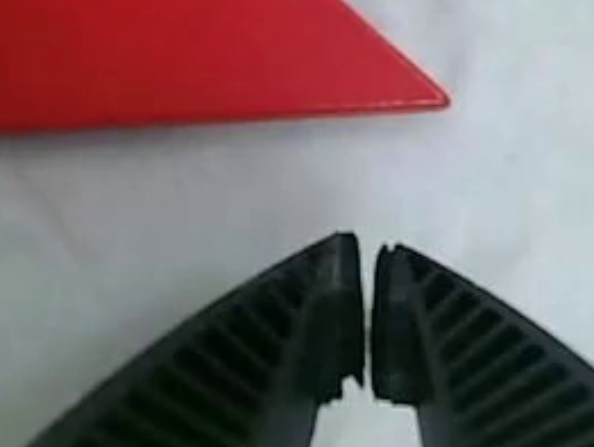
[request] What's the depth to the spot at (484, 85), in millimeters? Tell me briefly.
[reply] Roughly 140 mm from the viewpoint.
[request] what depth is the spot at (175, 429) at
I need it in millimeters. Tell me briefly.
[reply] 97 mm or so.
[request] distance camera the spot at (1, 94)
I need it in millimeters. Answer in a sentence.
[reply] It's roughly 130 mm from the lens.
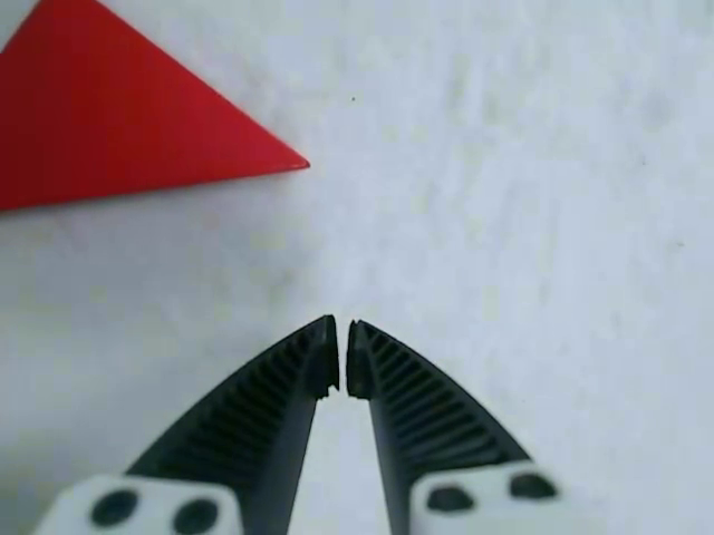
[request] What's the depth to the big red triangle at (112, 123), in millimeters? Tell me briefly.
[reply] Roughly 124 mm from the viewpoint.
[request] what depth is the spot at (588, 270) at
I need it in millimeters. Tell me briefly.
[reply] 169 mm or so.
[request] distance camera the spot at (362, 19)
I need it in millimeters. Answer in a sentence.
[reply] It's roughly 144 mm from the lens.
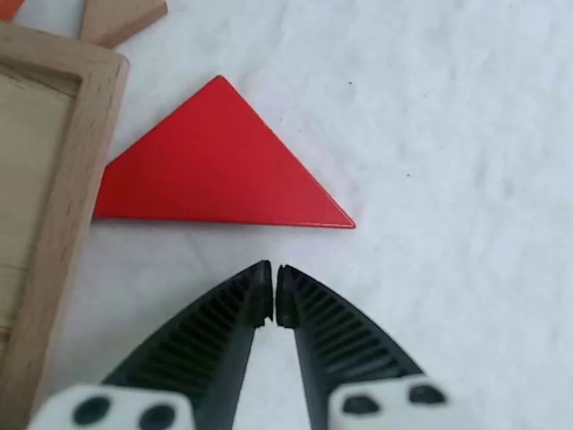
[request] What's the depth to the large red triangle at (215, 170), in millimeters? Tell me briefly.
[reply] Roughly 129 mm from the viewpoint.
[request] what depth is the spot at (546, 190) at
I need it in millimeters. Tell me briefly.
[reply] 158 mm or so.
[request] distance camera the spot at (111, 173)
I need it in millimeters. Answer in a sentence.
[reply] It's roughly 123 mm from the lens.
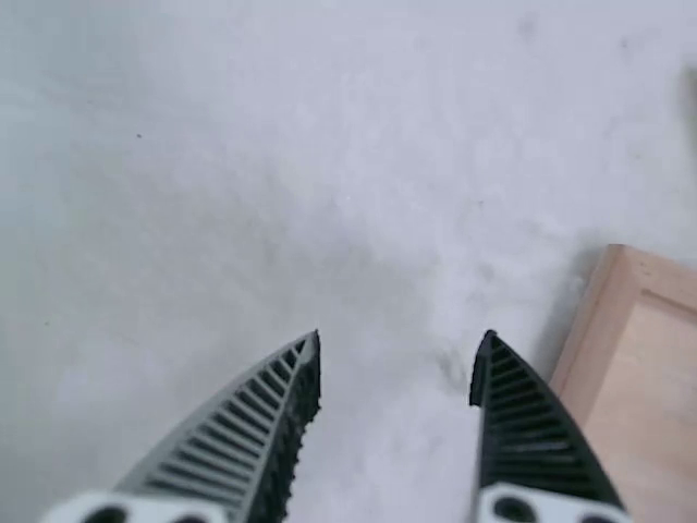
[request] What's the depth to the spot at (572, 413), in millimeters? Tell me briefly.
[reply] Roughly 136 mm from the viewpoint.
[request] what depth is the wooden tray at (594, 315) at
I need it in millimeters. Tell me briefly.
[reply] 134 mm or so.
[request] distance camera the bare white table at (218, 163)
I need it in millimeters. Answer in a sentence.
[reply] It's roughly 143 mm from the lens.
